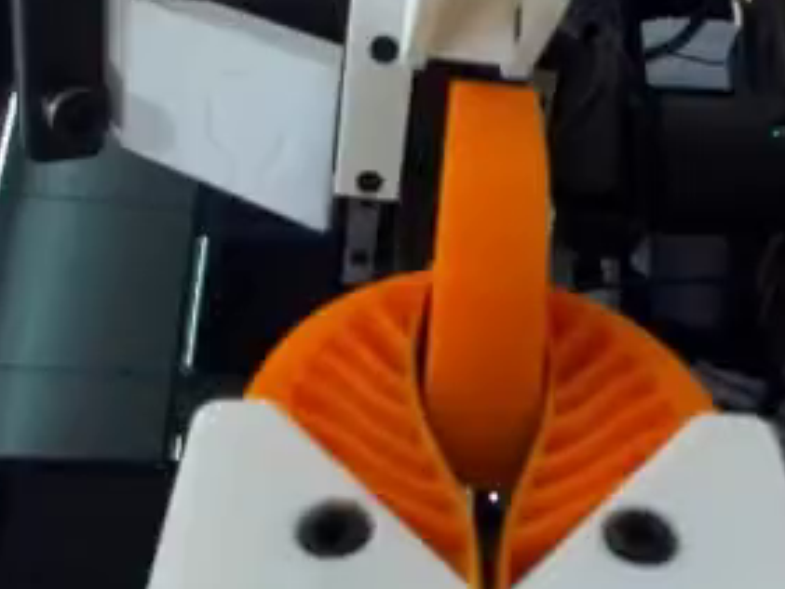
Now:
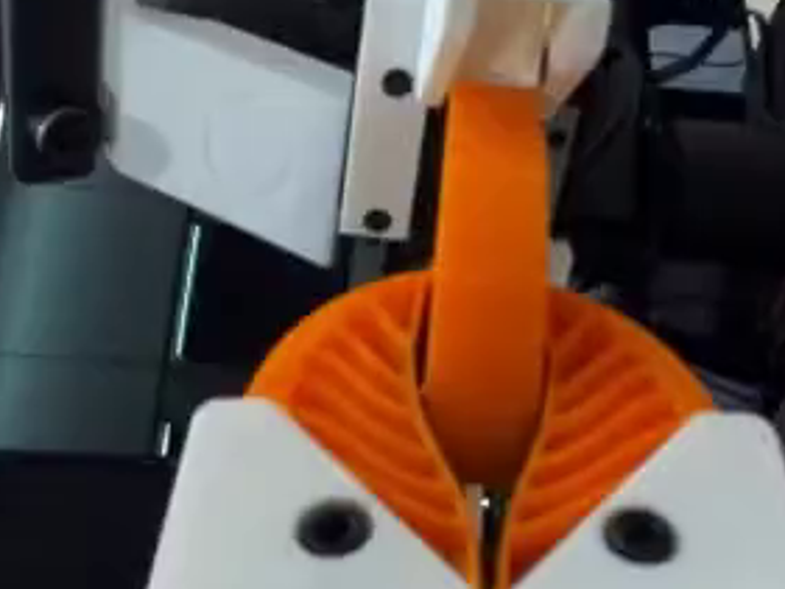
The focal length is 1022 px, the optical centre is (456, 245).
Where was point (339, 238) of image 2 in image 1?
[335, 203]
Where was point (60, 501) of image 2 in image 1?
[73, 506]
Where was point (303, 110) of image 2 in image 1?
[296, 81]
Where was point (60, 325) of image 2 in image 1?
[70, 335]
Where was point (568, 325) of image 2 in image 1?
on the gripper
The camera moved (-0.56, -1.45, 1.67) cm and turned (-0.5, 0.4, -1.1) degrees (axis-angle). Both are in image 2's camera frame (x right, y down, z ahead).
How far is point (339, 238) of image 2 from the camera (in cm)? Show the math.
Same point in image 1: (335, 203)
Lens distortion: small
Without the rotation = (335, 203) rotated by (0.5, -0.4, 1.1) degrees = (329, 192)
Shift in y = 192 − 238 = -46 px
Pixels from centre = 192 − 245 = -53 px
Depth = (focal length × move down − pixels from centre × move ahead) ÷ shift = (1022 × (-1.45) − (-53) × 1.67) ÷ (-46) = (-1481.9 − (-88.51)) ÷ (-46) = -1393.39 ÷ (-46) = 30.3 cm
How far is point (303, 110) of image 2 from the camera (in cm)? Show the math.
Same point in image 1: (296, 81)
Lens distortion: small
Without the rotation = (296, 81) rotated by (0.5, -0.4, 1.1) degrees = (292, 69)
Shift in y = 69 − 110 = -41 px
Pixels from centre = 69 − 245 = -176 px
Depth = (focal length × move down − pixels from centre × move ahead) ÷ shift = (1022 × (-1.45) − (-176) × 1.67) ÷ (-41) = (-1481.9 − (-293.92)) ÷ (-41) = -1187.98 ÷ (-41) = 29.0 cm
